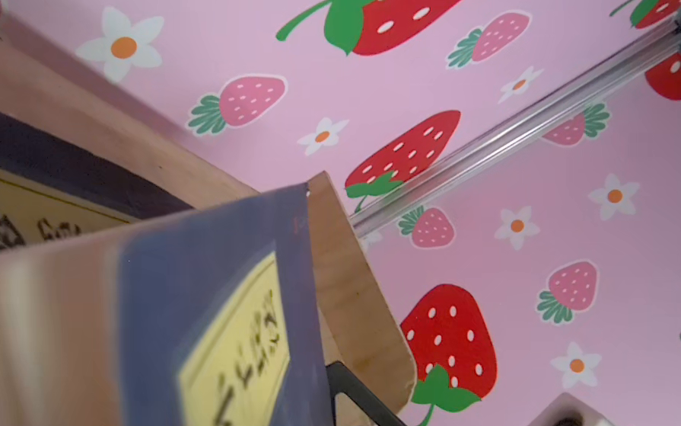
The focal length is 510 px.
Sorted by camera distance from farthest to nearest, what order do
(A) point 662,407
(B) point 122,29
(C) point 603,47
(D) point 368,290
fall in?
(C) point 603,47 → (A) point 662,407 → (D) point 368,290 → (B) point 122,29

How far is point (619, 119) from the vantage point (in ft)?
2.699

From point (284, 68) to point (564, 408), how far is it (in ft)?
1.185

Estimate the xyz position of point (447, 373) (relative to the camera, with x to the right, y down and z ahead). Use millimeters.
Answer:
(167, 244, 802)

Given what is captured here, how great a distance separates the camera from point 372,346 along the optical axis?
0.415 meters

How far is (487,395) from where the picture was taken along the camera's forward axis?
0.776 meters

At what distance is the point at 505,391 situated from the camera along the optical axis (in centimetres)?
77.1

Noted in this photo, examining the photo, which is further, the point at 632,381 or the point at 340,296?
the point at 632,381

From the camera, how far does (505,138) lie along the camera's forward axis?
2.763ft

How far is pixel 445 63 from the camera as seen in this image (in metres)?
0.620

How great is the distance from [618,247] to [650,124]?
167mm

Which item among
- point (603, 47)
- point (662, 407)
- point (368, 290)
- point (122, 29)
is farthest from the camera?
point (603, 47)

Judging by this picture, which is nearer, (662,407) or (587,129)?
(662,407)

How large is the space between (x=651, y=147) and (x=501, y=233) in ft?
0.732

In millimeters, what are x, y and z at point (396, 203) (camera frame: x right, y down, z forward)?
(87, -6, 872)

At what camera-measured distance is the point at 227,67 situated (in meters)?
0.454

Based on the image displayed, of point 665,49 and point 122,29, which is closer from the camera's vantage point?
point 122,29

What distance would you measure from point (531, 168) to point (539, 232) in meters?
0.095

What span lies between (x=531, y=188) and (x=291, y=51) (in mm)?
498

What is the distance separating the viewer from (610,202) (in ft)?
2.613

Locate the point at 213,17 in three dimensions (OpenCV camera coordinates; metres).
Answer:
(-0.097, -0.130, 0.404)

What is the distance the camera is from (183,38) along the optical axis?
1.328 ft

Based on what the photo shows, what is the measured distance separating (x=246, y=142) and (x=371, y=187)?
12.04 inches
